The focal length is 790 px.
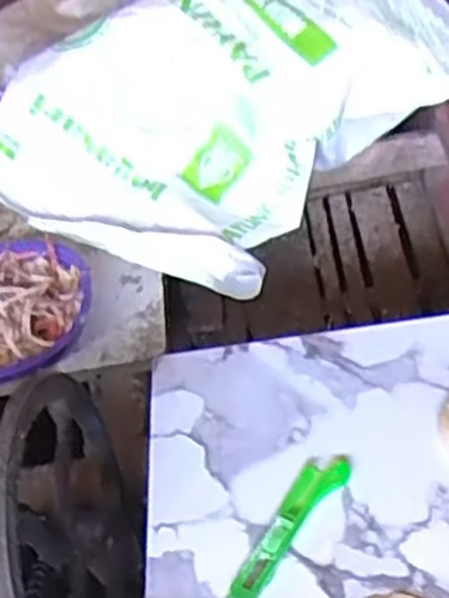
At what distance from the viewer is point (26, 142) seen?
1.112 meters

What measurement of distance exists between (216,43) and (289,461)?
630 millimetres

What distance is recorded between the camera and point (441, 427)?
24.89 inches

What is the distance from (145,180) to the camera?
112.7cm

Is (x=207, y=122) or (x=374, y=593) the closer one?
(x=374, y=593)

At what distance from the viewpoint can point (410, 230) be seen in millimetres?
1339

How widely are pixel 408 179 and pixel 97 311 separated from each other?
0.582 meters

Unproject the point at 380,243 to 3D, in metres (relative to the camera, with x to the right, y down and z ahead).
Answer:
(0.261, -0.092, 1.336)

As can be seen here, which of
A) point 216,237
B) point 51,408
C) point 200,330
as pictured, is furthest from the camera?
point 200,330

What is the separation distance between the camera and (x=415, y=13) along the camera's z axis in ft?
3.866

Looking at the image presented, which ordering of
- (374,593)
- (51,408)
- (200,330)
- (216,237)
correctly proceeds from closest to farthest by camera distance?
(374,593) < (51,408) < (216,237) < (200,330)

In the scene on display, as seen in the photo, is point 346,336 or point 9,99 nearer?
point 346,336

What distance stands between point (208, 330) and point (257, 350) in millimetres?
499

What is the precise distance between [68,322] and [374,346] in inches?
17.55

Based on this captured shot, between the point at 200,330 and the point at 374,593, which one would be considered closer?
the point at 374,593

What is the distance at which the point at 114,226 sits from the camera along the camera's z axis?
1.069 metres

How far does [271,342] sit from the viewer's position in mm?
744

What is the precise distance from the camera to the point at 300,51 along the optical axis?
3.561 feet

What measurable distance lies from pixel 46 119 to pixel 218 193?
236mm

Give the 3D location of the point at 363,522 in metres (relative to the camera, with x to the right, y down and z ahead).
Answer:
(0.109, 0.176, 0.604)

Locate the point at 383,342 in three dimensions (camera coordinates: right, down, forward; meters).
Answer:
(0.145, 0.039, 0.719)

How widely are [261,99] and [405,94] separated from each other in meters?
0.209

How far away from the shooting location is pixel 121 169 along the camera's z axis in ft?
3.687
